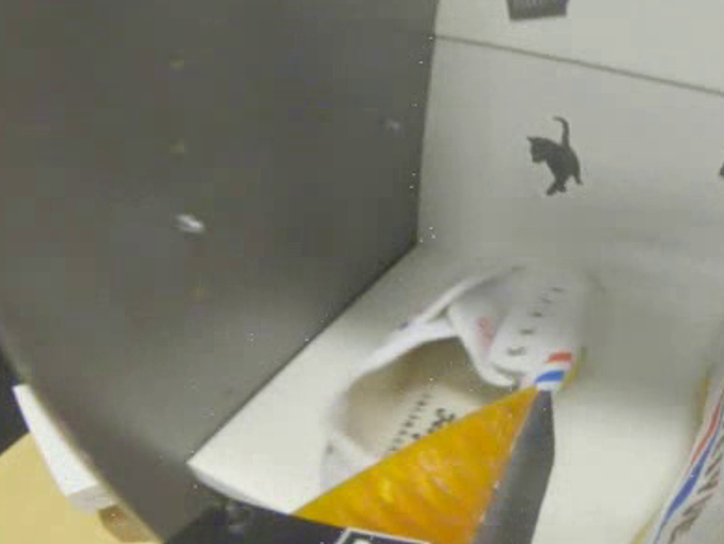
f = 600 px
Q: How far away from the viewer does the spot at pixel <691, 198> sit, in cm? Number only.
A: 30.3
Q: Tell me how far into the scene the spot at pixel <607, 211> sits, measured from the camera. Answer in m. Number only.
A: 0.335
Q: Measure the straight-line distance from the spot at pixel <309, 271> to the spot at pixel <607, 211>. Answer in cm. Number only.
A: 18.0
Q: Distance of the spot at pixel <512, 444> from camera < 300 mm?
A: yes
